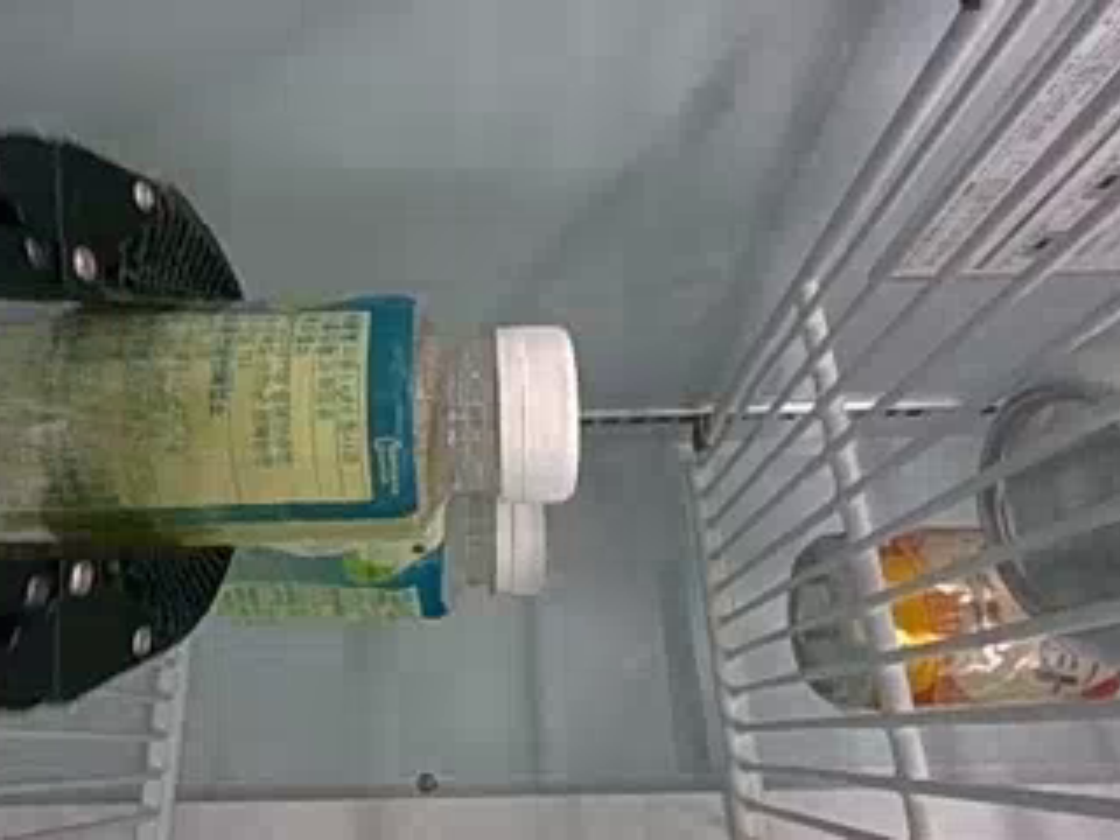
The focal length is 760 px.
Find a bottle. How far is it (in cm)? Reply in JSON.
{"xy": [250, 425], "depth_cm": 13.6}
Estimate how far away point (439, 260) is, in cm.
28.9
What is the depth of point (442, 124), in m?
0.225
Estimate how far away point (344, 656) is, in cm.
41.3
